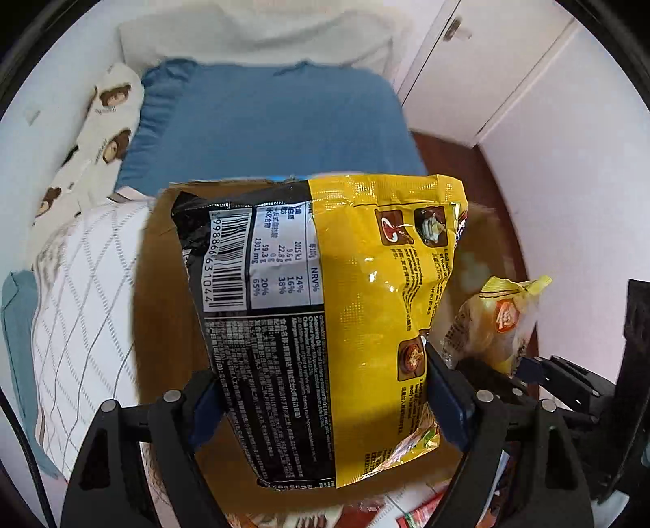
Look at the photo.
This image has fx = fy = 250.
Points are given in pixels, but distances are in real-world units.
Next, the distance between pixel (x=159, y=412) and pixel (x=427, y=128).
206 centimetres

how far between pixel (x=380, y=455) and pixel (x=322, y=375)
5 centimetres

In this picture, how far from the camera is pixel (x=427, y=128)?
156 centimetres

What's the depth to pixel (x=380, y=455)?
9 centimetres

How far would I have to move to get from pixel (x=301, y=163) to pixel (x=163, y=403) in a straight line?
80 centimetres

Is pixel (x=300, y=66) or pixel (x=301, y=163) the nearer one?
pixel (x=301, y=163)

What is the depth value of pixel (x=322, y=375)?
8 centimetres

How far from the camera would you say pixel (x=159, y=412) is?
6 centimetres

